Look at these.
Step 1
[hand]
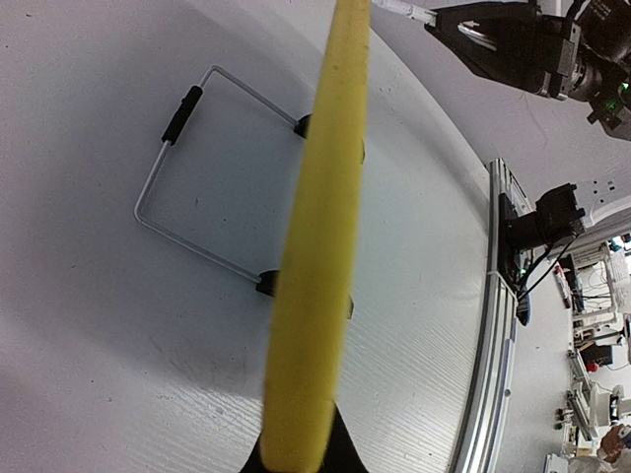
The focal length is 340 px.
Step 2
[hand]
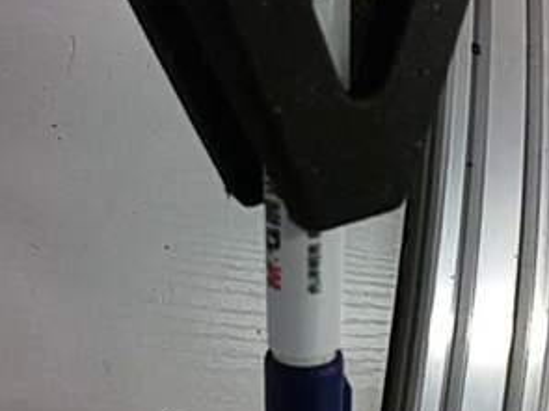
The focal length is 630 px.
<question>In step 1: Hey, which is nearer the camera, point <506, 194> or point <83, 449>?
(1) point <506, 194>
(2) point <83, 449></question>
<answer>2</answer>
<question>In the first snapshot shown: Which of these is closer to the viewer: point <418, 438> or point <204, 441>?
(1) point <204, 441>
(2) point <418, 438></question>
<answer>1</answer>
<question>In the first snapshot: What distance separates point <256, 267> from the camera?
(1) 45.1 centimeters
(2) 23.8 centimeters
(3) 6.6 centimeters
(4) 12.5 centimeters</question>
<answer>2</answer>
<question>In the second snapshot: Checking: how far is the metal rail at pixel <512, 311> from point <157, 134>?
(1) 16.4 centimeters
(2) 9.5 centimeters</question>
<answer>1</answer>
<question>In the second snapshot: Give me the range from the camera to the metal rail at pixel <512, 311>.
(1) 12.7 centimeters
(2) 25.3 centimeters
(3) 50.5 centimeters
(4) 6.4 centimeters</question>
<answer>2</answer>
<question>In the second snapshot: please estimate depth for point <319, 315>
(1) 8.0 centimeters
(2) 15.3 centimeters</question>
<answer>1</answer>
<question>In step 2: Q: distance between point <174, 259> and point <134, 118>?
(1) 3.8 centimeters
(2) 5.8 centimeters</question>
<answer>2</answer>
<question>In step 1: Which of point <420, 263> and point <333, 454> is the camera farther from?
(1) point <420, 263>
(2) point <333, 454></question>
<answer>1</answer>
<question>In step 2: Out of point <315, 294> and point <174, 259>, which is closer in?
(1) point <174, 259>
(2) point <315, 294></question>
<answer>2</answer>
